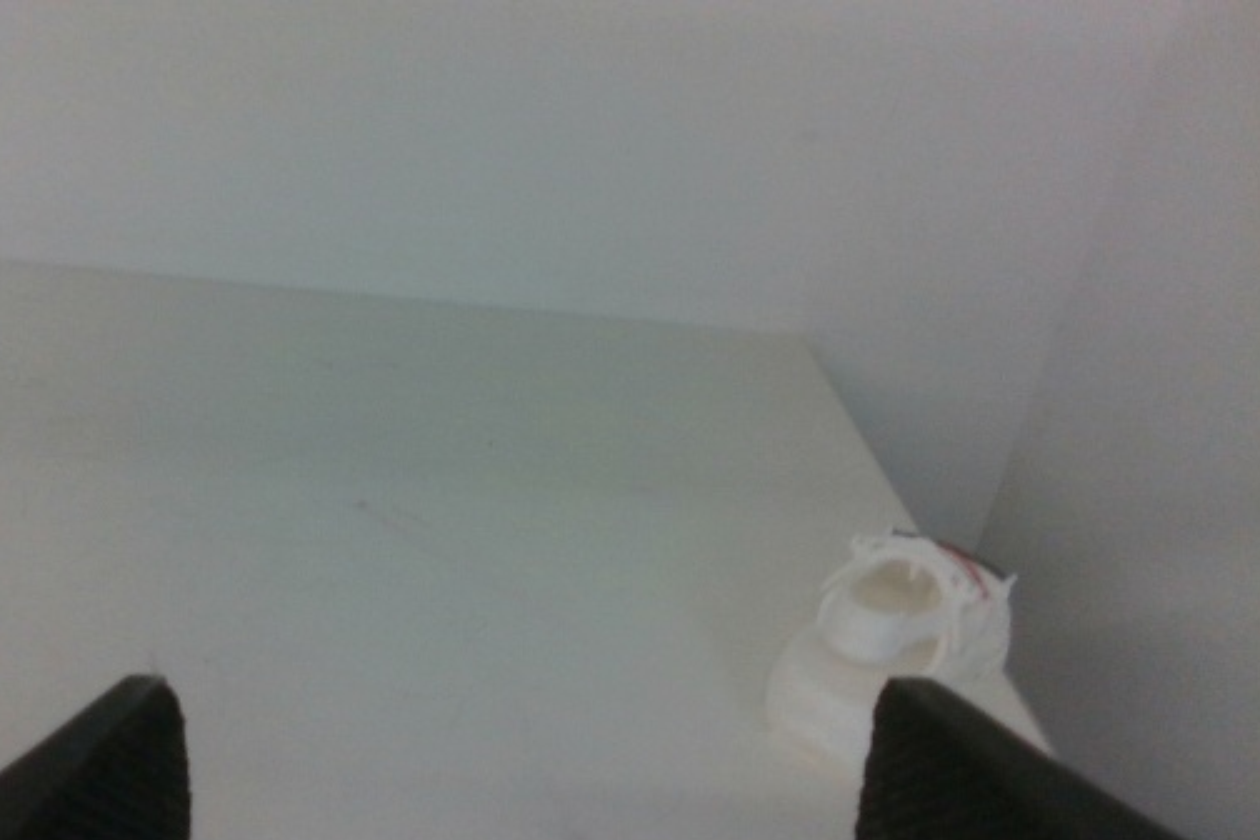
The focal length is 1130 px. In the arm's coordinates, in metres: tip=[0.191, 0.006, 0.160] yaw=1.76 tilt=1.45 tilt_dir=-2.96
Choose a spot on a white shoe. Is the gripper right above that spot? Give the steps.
White shoe: pixel (893, 656)
Going straight down, the gripper lands: below the image
Error right in the image ≈ 0.134 m
Error up in the image ≈ 0.195 m
Image right, in the arm's axes = (cos(yaw), sin(yaw)) = (cos(1.76), sin(1.76)) = (-0.188, 0.982)
Image up, in the arm's axes = (-sin(yaw), cos(yaw)) = (-0.982, -0.188)
Move = error right × image right + error up × image up = 0.134 × (-0.188, 0.982) + 0.195 × (-0.982, -0.188) = (-0.217, 0.095) m
Target = tip + move = (0.191, 0.006) + (-0.217, 0.095) = (-0.026, 0.101) m
Length of the move = √((-0.217)² + 0.095²) = 0.237 m
Lined up (within 0.02 m)? 0.237 ≥ 0.02, so no
